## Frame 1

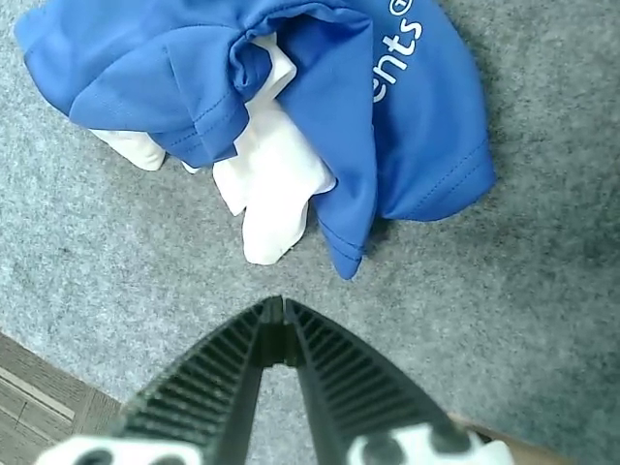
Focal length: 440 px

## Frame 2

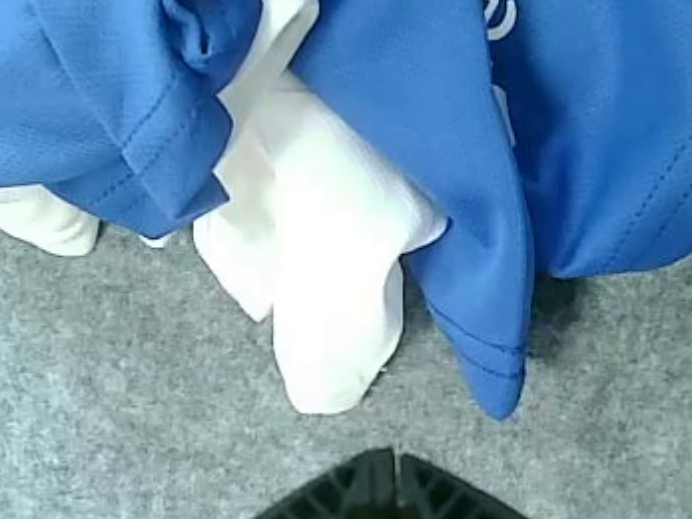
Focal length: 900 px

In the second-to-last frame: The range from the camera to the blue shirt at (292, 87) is 21.0 cm.
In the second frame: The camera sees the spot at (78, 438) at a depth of 29.9 cm.
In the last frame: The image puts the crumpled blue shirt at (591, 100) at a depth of 20.9 cm.
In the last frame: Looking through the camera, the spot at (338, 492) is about 12.4 cm away.
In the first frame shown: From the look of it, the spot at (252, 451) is 26.9 cm from the camera.
